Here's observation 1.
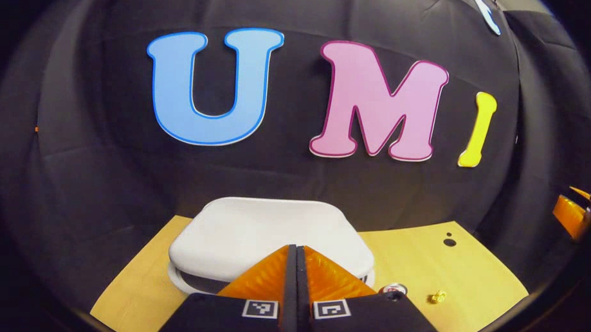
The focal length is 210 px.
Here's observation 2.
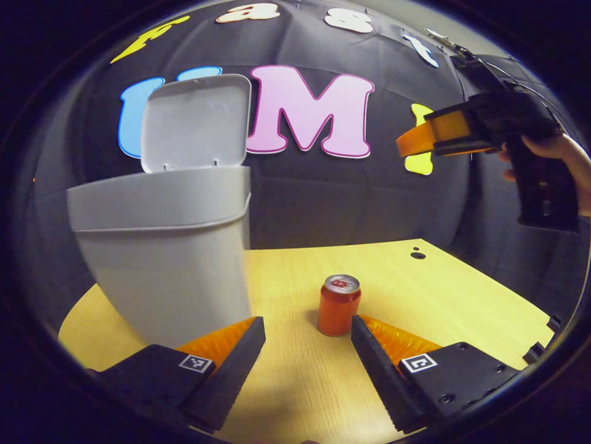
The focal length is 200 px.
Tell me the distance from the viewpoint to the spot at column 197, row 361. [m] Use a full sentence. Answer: In this image, the depth of the spot at column 197, row 361 is roughly 0.063 metres.
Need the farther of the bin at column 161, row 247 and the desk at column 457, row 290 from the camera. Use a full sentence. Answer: Of the bin at column 161, row 247 and the desk at column 457, row 290, the more distant from the viewpoint is the desk.
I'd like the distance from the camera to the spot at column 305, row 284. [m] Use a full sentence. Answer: The z-distance from the camera to the spot at column 305, row 284 is 0.448 metres.
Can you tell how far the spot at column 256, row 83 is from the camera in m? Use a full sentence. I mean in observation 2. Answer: The depth of the spot at column 256, row 83 is 0.382 metres.
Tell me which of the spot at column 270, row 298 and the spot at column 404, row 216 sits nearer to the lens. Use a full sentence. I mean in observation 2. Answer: In the depth comparison of the spot at column 270, row 298 and the spot at column 404, row 216, the closer one is the spot at column 270, row 298.
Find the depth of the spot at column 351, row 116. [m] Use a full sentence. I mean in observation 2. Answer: The camera sees the spot at column 351, row 116 at a depth of 0.459 metres.
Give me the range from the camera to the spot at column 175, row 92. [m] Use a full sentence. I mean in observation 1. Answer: From the lens, the spot at column 175, row 92 is about 0.377 metres away.
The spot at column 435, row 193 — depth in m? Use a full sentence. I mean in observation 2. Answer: The spot at column 435, row 193 has a depth from the camera of 0.632 metres.
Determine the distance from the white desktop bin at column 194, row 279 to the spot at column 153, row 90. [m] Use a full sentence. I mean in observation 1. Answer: Measured point to point, the white desktop bin at column 194, row 279 and the spot at column 153, row 90 are 0.452 metres apart.
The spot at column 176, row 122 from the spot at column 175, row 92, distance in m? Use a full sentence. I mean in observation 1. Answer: The straight-line distance between the spot at column 176, row 122 and the spot at column 175, row 92 is 0.082 metres.
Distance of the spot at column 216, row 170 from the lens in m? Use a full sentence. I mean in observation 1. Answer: The camera sees the spot at column 216, row 170 at a depth of 0.499 metres.
